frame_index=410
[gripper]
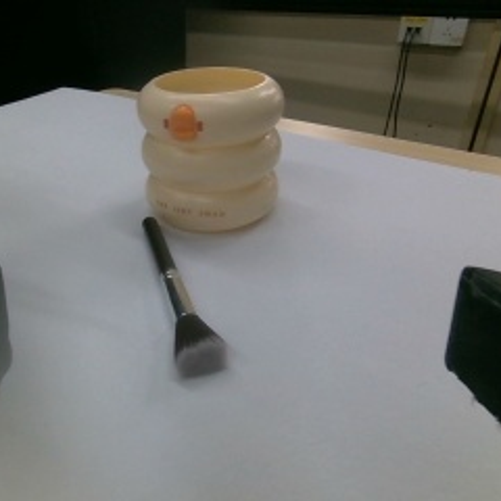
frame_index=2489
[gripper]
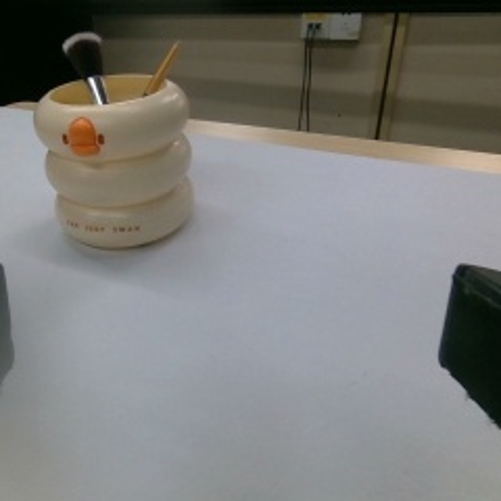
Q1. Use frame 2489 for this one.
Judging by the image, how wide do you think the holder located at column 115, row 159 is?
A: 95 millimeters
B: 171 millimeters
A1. A

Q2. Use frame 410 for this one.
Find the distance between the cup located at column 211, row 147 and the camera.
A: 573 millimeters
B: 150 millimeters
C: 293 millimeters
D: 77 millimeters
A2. C

